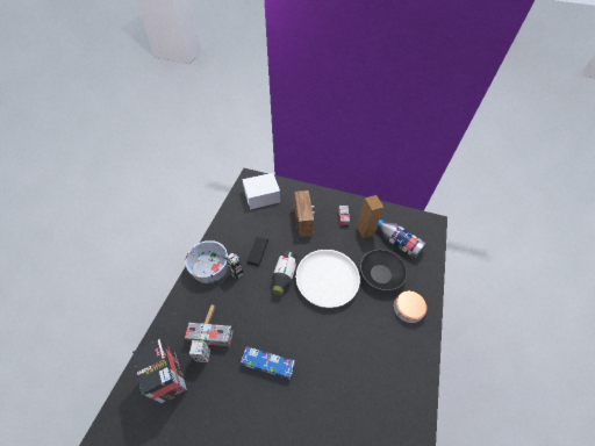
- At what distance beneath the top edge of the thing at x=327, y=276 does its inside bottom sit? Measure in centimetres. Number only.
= 2.0
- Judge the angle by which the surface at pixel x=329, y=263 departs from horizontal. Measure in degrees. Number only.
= 1
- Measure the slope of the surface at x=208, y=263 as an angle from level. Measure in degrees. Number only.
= 0
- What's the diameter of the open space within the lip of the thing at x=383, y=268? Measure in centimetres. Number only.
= 13.2
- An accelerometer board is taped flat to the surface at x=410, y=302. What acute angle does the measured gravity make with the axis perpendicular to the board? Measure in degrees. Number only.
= 0
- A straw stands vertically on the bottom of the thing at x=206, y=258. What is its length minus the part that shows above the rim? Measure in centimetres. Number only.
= 4.9
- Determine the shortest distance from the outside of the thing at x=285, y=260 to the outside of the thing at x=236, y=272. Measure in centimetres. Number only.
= 9.3
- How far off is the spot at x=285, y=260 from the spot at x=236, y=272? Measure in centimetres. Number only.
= 14.6
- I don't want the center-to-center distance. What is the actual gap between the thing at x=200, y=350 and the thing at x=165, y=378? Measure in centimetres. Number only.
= 3.9
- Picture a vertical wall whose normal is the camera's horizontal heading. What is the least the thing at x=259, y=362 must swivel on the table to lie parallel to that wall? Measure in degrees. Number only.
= 15
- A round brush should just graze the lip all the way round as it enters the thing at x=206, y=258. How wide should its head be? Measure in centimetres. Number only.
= 11.5
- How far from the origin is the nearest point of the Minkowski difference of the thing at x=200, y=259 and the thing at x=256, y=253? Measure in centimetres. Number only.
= 5.5
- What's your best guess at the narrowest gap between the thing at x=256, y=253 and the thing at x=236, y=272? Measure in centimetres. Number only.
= 3.1
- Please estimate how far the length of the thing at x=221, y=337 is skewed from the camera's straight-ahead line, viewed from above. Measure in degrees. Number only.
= 87
